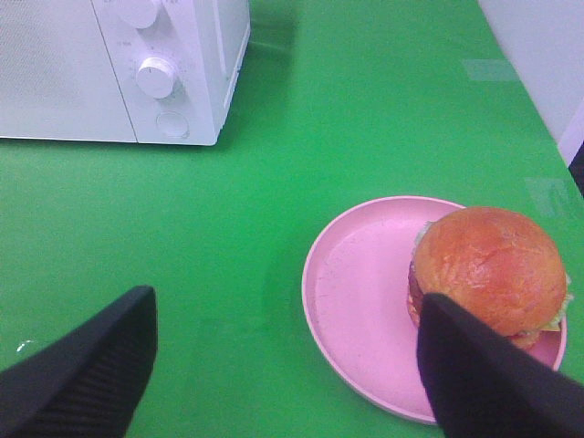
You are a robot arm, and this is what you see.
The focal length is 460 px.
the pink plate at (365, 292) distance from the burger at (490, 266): 0.14 meters
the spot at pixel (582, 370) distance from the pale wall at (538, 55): 0.40 meters
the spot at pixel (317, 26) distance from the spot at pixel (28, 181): 0.49 meters
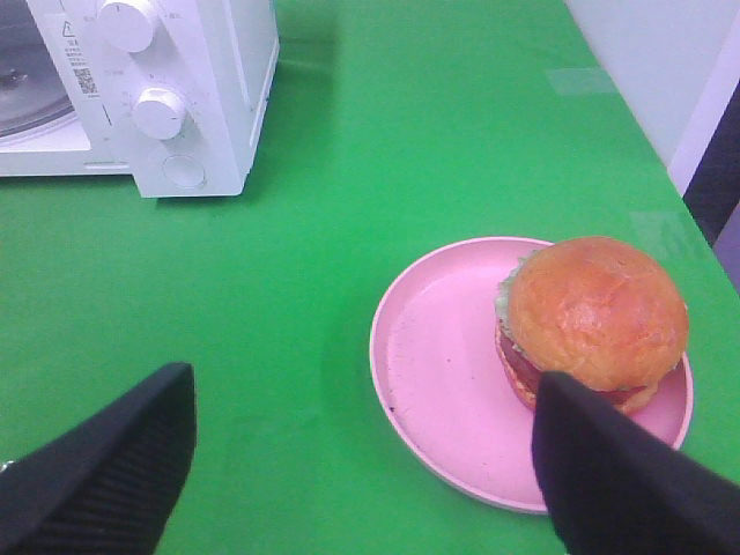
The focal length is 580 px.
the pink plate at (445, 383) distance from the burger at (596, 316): 0.12 meters
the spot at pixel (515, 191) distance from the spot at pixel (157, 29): 0.32 meters
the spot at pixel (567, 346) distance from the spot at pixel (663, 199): 0.26 meters
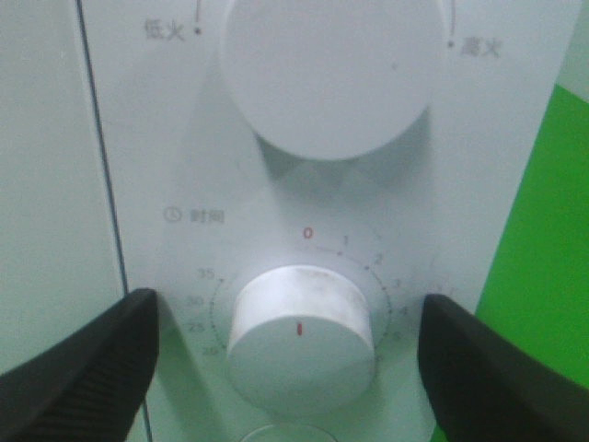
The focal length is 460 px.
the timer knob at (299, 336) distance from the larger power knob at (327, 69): 0.06 meters
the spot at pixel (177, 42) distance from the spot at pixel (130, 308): 0.06 meters
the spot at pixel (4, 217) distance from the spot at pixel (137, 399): 0.05 meters
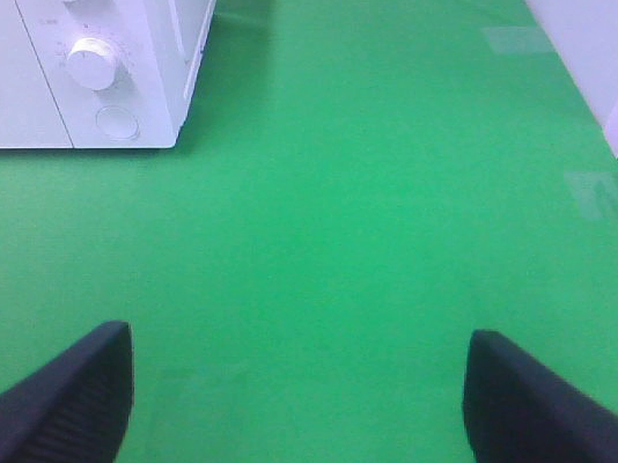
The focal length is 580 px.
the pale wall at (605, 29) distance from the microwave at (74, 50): 0.47 meters
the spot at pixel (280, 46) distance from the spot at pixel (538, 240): 0.36 meters
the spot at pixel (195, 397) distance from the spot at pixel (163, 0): 0.31 meters
